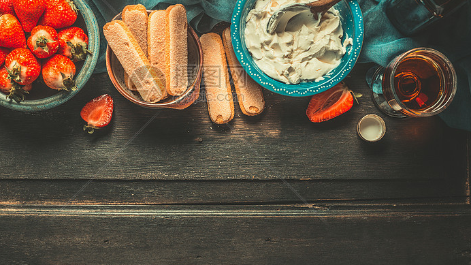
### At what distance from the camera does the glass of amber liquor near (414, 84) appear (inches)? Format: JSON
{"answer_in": 22.2}

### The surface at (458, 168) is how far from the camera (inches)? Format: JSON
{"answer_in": 22.7}

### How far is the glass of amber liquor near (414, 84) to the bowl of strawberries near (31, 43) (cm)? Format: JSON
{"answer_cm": 46.2}

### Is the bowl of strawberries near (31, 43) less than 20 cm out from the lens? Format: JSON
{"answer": false}

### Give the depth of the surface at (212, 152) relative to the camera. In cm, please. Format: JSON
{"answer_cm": 57.9}

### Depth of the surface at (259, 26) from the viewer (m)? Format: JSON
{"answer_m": 0.536}

